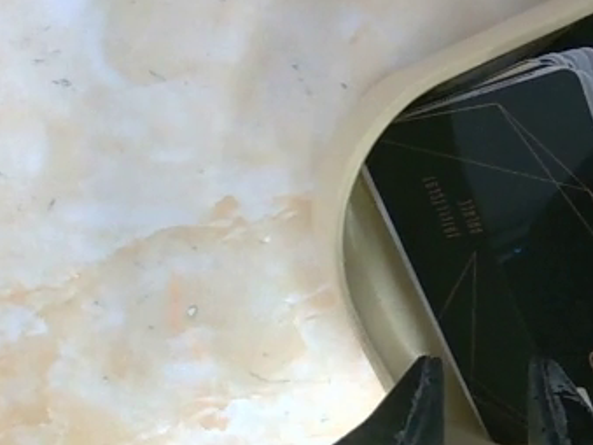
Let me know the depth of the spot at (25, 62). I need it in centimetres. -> 17.9 cm
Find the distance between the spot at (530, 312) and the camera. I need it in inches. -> 6.3 in
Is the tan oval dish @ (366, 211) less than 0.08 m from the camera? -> no
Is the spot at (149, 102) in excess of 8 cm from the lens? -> yes
